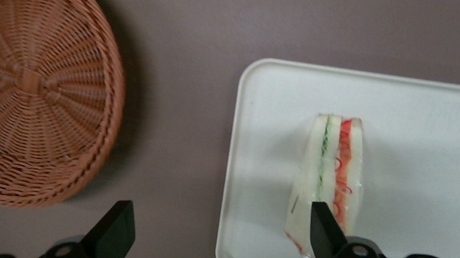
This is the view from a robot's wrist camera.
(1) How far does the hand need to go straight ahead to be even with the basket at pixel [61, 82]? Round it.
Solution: About 0.22 metres
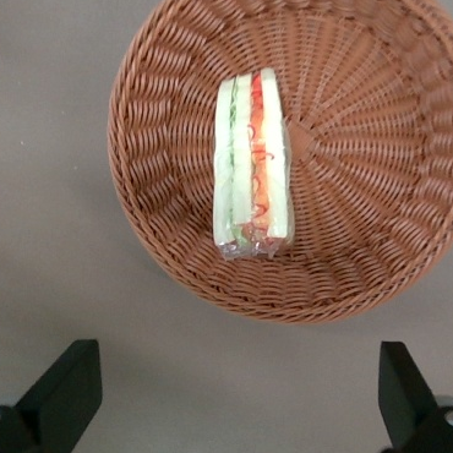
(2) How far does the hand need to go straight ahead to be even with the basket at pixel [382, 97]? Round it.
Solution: About 0.25 metres
